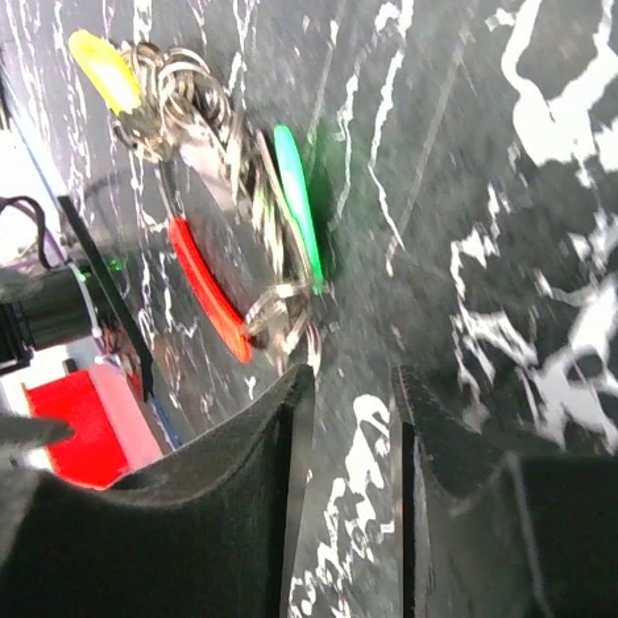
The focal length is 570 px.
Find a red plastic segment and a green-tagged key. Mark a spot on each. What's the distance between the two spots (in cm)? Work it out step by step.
Red plastic segment: at (227, 322), depth ≈ 23.9 cm
Green-tagged key: at (293, 183), depth ≈ 16.2 cm
Gap across the image ≈ 5.7 cm
Depth gap = 23.9 - 16.2 = 7.7 cm
Total distance = √(gap across the image² + depth gap²) = √(5.7² + 7.7²) = 9.6 cm
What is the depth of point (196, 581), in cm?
6.1
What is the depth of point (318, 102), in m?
0.151
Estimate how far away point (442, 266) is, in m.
0.132
